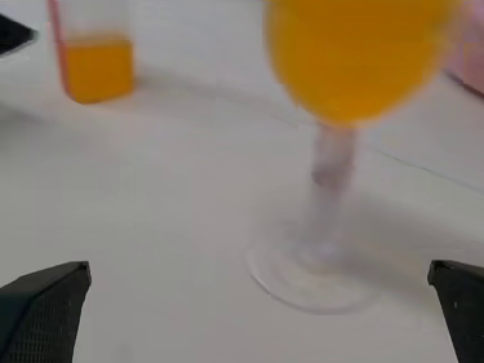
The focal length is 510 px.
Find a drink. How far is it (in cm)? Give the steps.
Pixel: (96, 61)
Edge pixels: (62, 70), (133, 66)
Apparent span = √((133 - 62)² + (70 - 66)²) = 71 px
Actual span ≈ 5.5 cm
Depth = focal length × actual span / apparent span = 510 × 5.5 / 71 = 39.5 cm
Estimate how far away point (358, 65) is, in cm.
16.7
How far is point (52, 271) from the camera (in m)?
0.091
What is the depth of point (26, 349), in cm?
7.0
